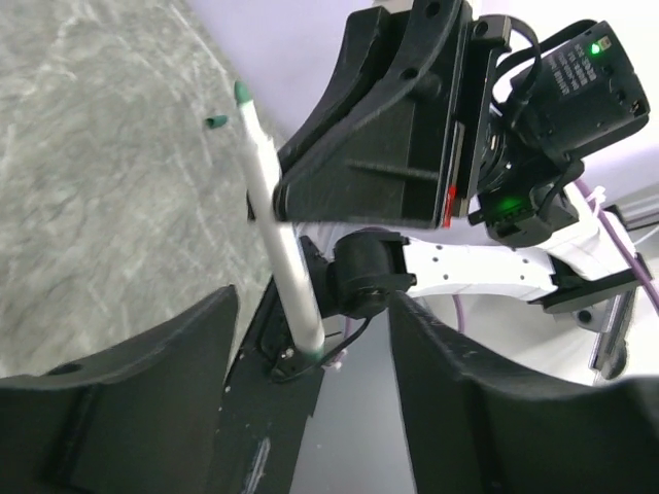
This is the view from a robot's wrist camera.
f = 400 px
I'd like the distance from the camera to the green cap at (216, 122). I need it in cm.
49.4 cm.
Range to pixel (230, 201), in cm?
47.2 cm.
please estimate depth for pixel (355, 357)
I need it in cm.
58.5 cm.
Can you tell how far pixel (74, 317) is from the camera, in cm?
28.6 cm.
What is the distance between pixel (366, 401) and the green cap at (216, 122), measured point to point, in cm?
42.3 cm.
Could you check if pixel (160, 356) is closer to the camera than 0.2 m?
Yes.
